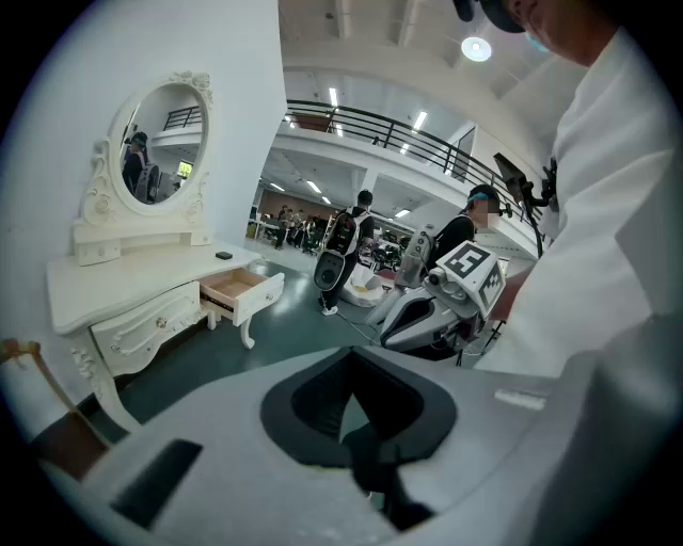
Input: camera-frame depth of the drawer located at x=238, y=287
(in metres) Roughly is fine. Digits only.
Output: 0.8
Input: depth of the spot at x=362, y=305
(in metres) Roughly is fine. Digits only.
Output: 2.9
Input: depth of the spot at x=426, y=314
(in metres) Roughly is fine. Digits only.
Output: 0.2
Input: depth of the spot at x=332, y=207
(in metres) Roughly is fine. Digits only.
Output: 5.3
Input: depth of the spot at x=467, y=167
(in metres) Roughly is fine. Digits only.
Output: 3.0
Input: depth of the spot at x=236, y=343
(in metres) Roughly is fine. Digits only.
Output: 1.2
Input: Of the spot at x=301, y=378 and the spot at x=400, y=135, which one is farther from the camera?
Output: spot at x=400, y=135
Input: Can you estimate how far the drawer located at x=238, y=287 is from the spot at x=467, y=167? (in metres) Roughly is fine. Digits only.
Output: 5.0
